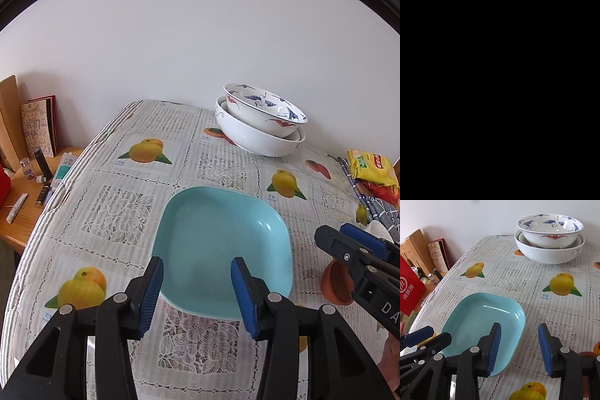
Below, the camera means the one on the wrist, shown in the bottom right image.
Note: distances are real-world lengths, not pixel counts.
The distance from the spot at pixel (448,223) to the spot at pixel (598,385) is 74 cm.
The difference in camera distance, the spot at pixel (510,231) minus the spot at pixel (510,317), is 22 cm.
Measured in 3D, the distance from the table at (563,329) to the spot at pixel (524,356) is 8 cm.
